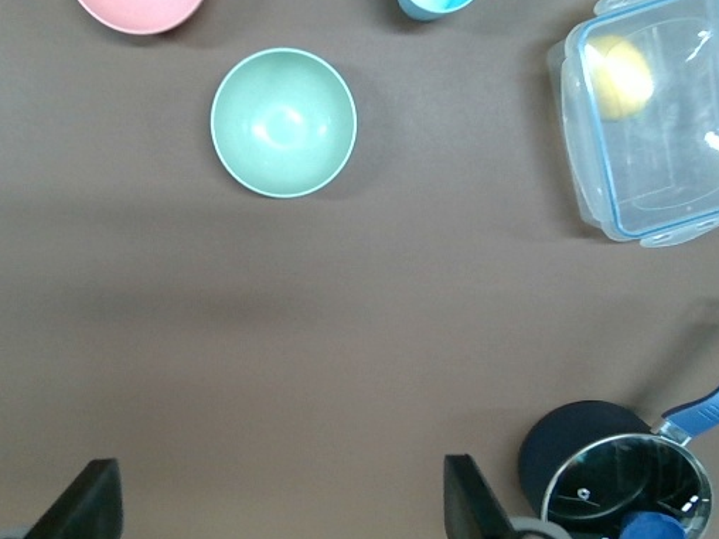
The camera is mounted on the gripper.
Please check if the green bowl's width goes beyond 9.7 cm.
(A) No
(B) Yes
Answer: (B)
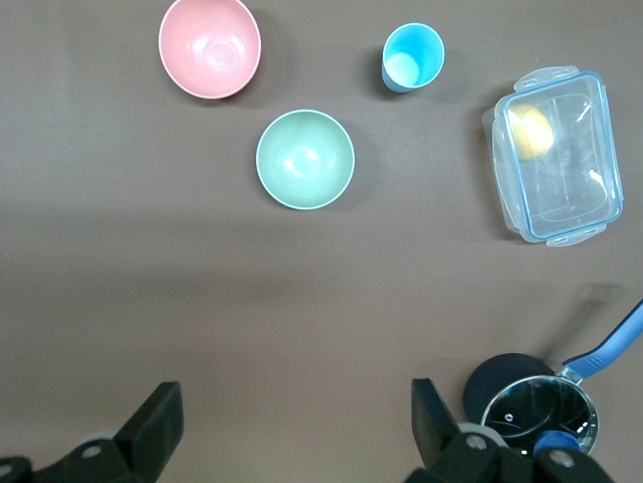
Please check if the blue cup located at x=414, y=49's width goes beyond 4 cm.
(A) Yes
(B) No
Answer: (A)
